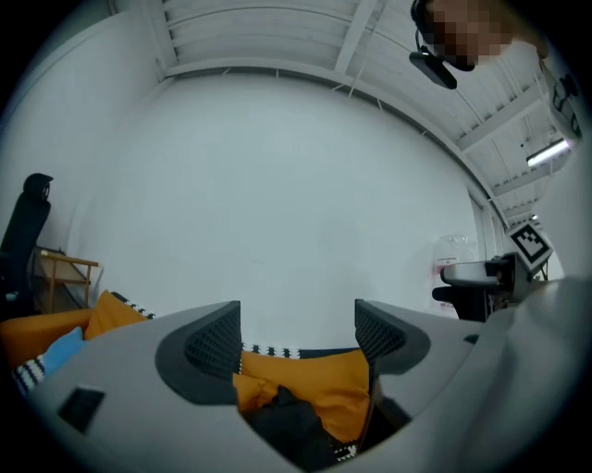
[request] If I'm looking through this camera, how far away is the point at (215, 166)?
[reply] Maybe 64.0 cm.
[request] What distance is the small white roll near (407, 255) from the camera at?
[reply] This photo doesn't show any small white roll.
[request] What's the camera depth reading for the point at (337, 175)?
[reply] It's about 76.7 cm away.
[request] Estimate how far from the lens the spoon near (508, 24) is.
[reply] There isn't a spoon in this view.
